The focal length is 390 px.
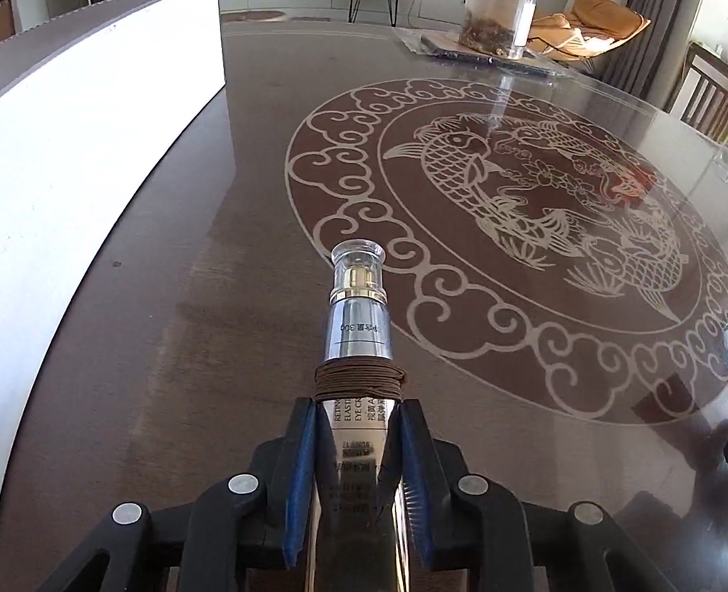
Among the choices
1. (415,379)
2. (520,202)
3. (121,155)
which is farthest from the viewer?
(520,202)

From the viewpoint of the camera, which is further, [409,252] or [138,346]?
[409,252]

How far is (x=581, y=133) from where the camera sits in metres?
0.30

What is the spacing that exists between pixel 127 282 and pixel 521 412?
0.595ft

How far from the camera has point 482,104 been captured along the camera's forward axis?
0.30m

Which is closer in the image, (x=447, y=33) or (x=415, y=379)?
(x=415, y=379)

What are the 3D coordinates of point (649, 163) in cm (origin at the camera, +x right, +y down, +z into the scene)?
(29.4, -14.0, 30.2)

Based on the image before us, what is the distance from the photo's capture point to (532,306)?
0.557 feet

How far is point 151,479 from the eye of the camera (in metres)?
0.11

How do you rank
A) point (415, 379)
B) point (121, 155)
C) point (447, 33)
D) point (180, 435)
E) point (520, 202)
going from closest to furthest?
point (180, 435)
point (415, 379)
point (121, 155)
point (520, 202)
point (447, 33)

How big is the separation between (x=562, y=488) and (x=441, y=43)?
0.46 meters

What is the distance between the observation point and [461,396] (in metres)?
0.14

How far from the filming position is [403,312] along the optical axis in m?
0.16

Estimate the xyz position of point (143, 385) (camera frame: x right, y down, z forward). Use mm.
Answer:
(-85, 34, 129)

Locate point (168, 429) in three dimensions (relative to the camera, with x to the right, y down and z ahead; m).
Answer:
(-0.070, 0.048, 0.121)

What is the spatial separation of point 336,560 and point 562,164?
291 millimetres

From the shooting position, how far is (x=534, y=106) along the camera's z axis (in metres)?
0.33

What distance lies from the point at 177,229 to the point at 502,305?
6.41 inches

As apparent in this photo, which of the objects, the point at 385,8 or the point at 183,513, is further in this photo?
the point at 385,8

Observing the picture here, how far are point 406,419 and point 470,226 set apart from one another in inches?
4.97

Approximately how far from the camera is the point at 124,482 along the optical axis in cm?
10.6

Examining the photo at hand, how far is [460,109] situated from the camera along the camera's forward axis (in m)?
0.29

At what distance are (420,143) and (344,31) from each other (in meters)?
0.30
